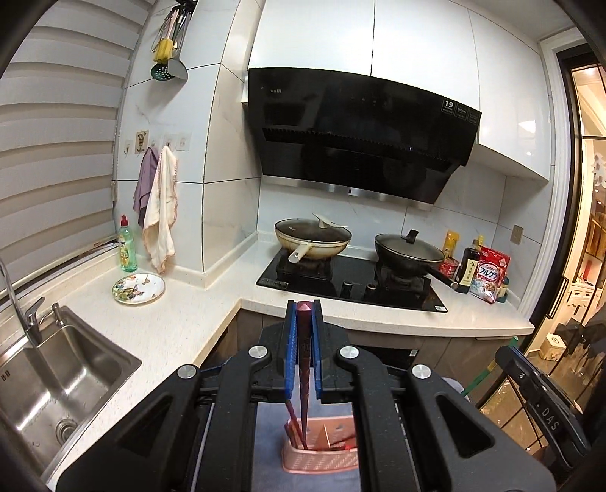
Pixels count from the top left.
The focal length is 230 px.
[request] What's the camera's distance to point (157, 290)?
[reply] Approximately 66 cm.
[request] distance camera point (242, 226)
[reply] 107 cm, roughly.
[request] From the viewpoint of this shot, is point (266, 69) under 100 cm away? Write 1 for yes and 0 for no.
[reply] 1
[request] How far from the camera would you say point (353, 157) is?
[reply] Approximately 97 cm.
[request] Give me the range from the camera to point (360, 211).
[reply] The depth is 119 cm.
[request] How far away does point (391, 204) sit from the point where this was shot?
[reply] About 116 cm.
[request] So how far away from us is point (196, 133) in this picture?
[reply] About 60 cm from the camera.
